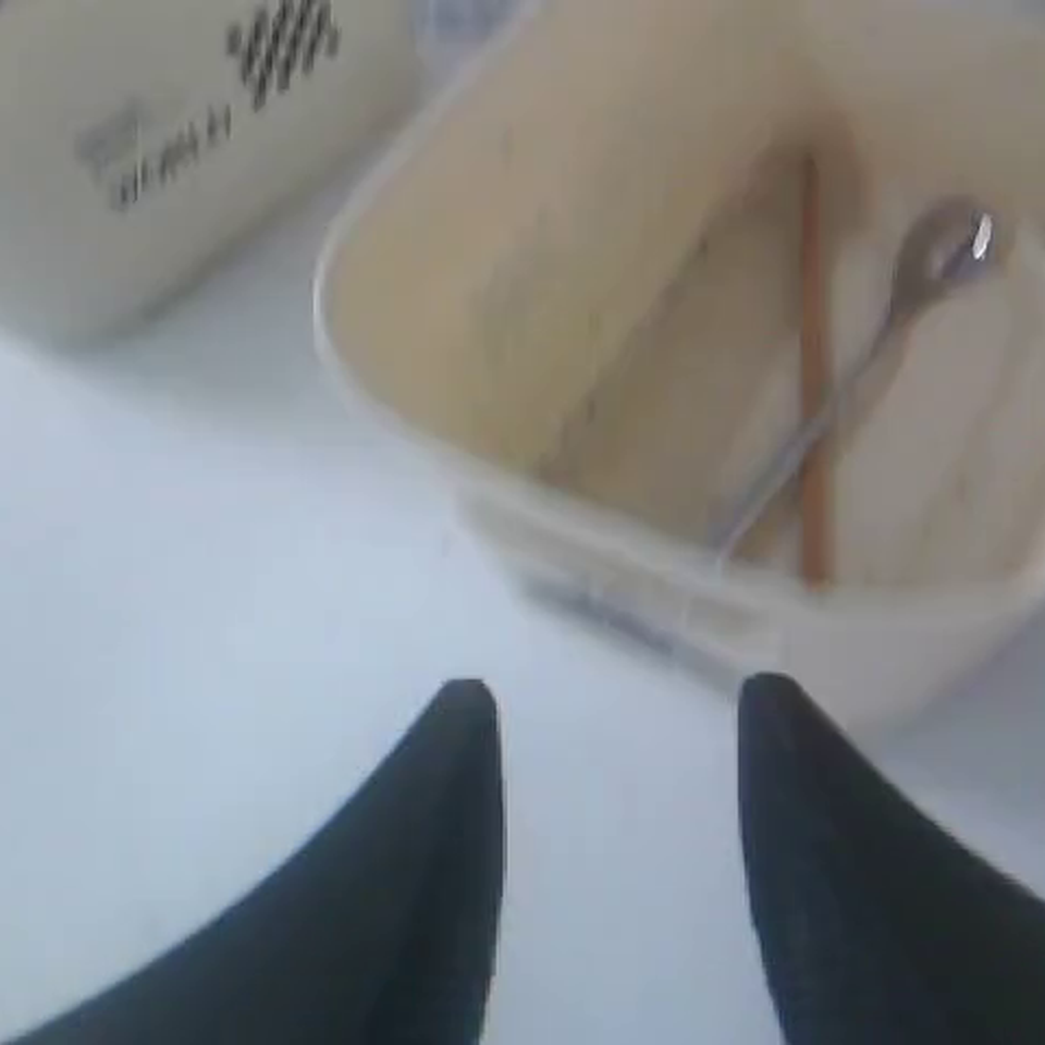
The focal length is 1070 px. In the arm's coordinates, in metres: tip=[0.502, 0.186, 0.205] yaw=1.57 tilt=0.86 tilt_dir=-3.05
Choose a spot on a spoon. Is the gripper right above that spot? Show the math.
Spoon: pixel (884, 327)
Going straight down, the gripper lands at: (661, 942)
Error right in the image ≈ 0.084 m
Error up in the image ≈ 0.203 m
Image right, in the arm's axes = (cos(yaw), sin(yaw)) = (cos(1.57), sin(1.57)) = (0.001, 1.000)
Image up, in the arm's axes = (-sin(yaw), cos(yaw)) = (-1.000, 0.001)
Move = error right × image right + error up × image up = 0.084 × (0.001, 1.000) + 0.203 × (-1.000, 0.001) = (-0.203, 0.084) m
Target = tip + move = (0.502, 0.186) + (-0.203, 0.084) = (0.299, 0.270) m
Distance to move = √((-0.203)² + 0.084²) = 0.220 m
Lined up (within 0.02 m)? 0.220 ≥ 0.02, so no
